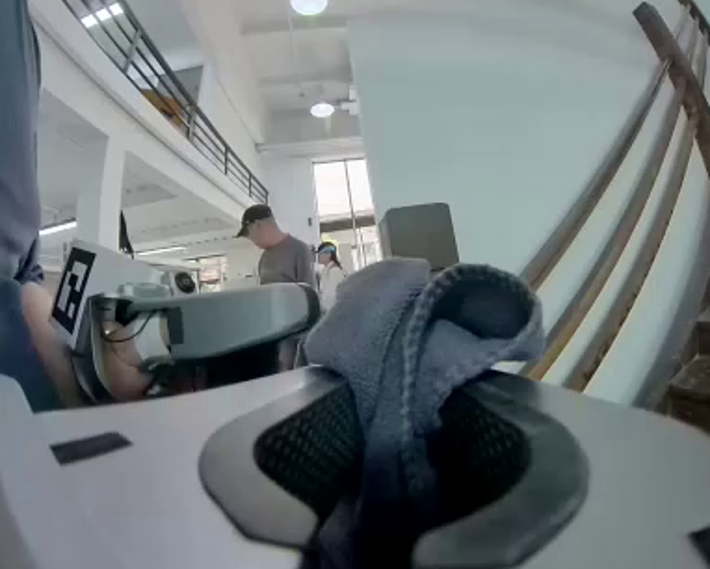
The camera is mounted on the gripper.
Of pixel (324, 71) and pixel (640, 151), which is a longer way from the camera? pixel (324, 71)
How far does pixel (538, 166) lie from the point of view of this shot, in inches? 29.1in
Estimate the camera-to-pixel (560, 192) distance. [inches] 29.2in
